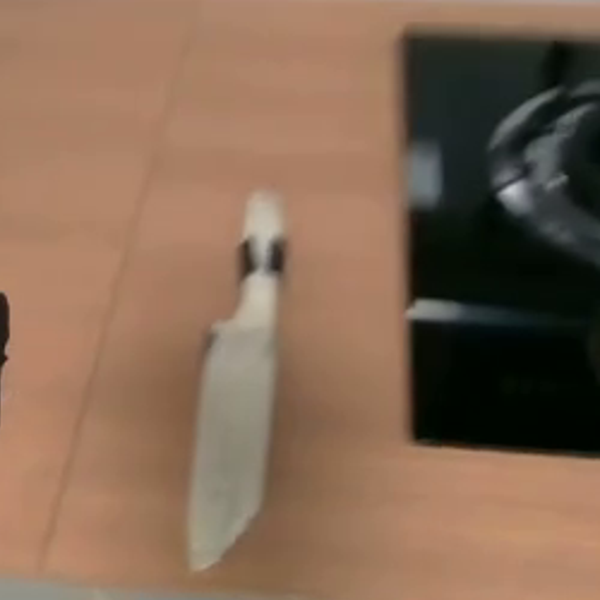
how wide would u say the knife is
[millimetres]

43 mm

